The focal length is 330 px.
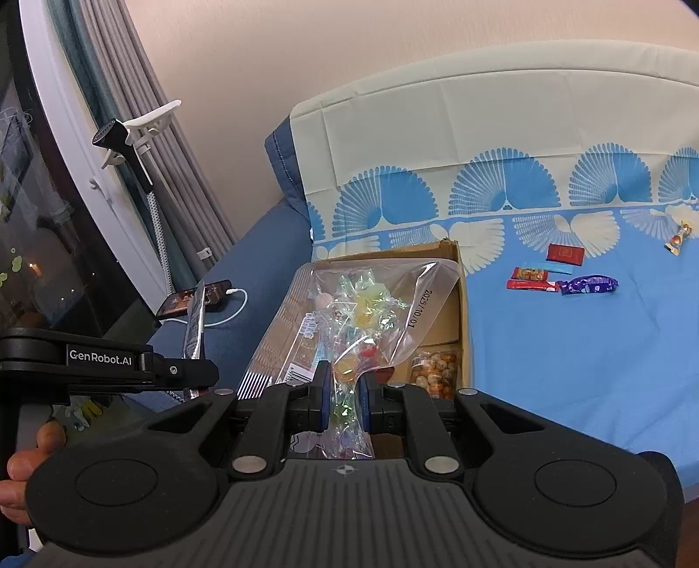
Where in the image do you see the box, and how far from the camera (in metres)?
[463, 297], 0.409 metres

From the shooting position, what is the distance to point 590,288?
0.470 m

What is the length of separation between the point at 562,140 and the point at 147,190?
3.682 ft

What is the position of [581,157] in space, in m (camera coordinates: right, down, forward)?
(0.555, -0.319, 0.576)

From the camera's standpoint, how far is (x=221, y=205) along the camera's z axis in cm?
122.4

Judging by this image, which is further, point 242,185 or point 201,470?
point 242,185

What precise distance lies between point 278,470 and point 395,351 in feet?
0.307

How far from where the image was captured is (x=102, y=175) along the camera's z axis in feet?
3.032

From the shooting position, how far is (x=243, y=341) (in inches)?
22.07

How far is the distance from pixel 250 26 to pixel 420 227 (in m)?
0.845

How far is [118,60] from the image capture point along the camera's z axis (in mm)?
717

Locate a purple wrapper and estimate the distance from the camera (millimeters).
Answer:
[588, 285], 472 millimeters

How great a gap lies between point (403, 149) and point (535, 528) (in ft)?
2.622

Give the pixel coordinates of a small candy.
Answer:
(676, 238)

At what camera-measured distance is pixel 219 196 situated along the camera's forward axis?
1.203m

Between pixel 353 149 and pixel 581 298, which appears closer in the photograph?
pixel 581 298

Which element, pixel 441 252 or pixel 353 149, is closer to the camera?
pixel 441 252

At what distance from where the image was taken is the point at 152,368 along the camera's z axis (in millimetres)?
156

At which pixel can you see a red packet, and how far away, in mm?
(566, 254), 559 mm

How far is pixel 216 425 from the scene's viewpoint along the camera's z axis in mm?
72

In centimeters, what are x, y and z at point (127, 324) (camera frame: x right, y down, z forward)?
(-104.6, 15.1, 130.5)
